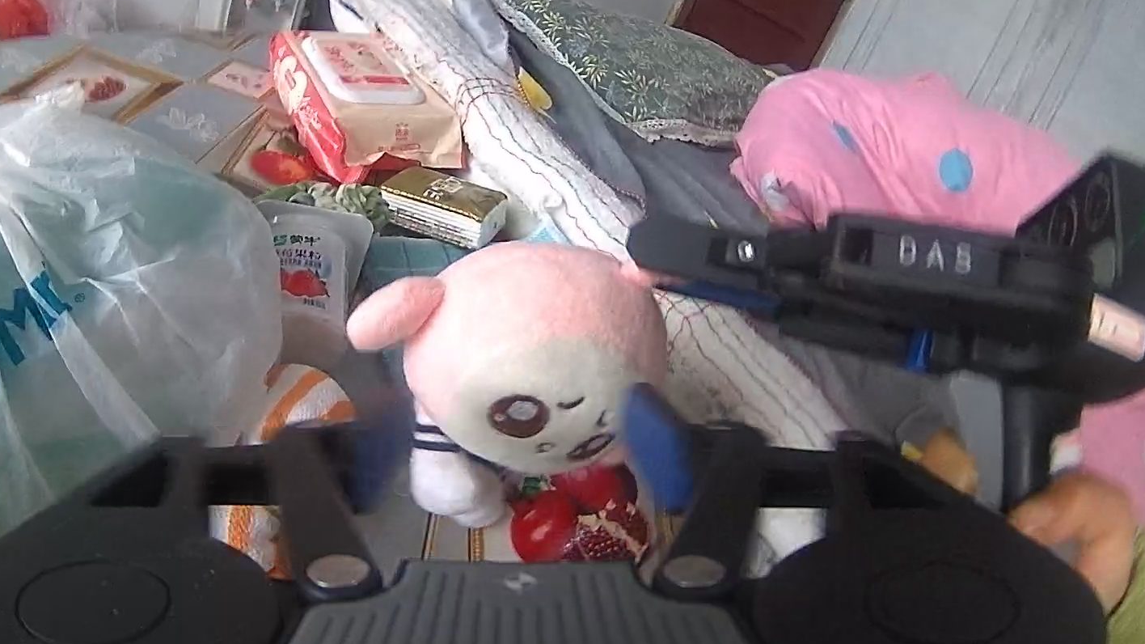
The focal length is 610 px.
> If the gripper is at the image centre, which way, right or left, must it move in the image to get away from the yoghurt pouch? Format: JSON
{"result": "right"}
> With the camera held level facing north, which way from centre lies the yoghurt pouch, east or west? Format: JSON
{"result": "west"}
